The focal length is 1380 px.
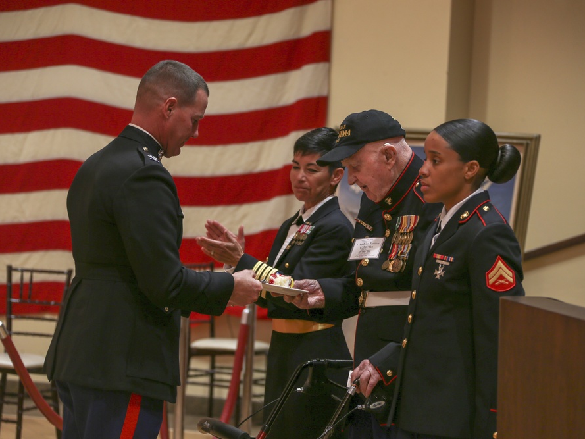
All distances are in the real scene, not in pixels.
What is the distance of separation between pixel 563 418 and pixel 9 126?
9526 mm

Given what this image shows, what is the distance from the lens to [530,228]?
8976 mm

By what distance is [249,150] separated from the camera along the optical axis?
10342 mm

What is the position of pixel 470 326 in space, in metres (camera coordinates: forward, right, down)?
(3.46, 0.45, 0.27)

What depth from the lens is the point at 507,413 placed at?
6.71ft

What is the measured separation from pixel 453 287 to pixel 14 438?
250 inches

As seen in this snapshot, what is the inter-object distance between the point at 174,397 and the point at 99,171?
65 cm

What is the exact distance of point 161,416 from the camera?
3.76 m

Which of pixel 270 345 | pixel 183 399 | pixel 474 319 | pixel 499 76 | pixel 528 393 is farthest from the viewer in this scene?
pixel 499 76

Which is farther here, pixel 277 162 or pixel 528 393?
pixel 277 162

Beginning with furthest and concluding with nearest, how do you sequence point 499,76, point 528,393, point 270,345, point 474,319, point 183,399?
point 499,76
point 183,399
point 270,345
point 474,319
point 528,393

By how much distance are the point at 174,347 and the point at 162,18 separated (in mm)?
7148

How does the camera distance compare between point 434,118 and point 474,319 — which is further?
point 434,118

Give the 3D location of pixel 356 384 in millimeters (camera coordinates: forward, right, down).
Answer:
(3936, 184, 470)

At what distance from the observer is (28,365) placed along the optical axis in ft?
27.9

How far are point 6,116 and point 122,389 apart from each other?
772 cm

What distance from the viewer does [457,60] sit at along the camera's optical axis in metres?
9.40

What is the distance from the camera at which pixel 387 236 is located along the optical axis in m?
4.53

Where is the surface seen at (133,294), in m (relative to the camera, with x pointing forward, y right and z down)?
(3.60, -0.41, 0.20)

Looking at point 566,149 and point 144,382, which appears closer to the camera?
point 144,382

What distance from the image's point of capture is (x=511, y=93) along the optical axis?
9.30 metres

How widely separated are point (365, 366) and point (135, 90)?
23.0 feet

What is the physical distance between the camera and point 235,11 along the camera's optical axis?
1044 cm
